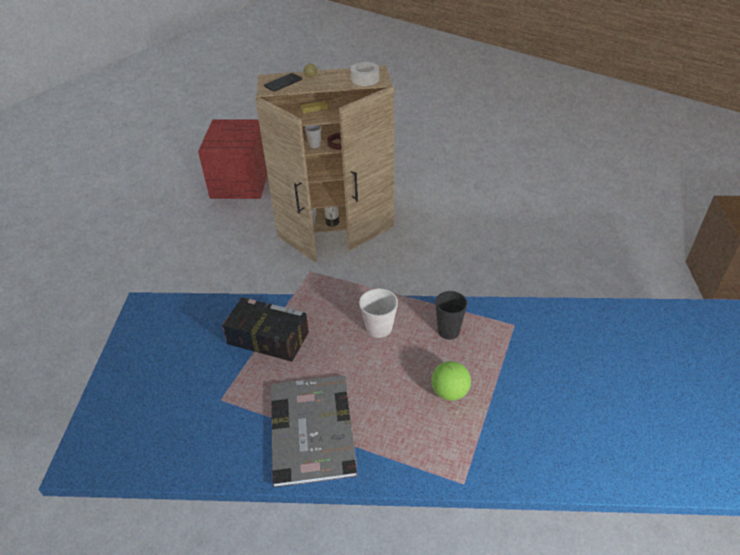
depth of the box near [265, 328]
Measure in m.
Answer:
The camera is 1.39 m from the box near [265, 328].
Depth to the book near [312, 432], please. Measure in m.
Answer:
Maybe 1.25 m.
If you measured from the camera, would the cup near [378, 306] or the spot at [303, 431] be closer?
Answer:
The spot at [303, 431].
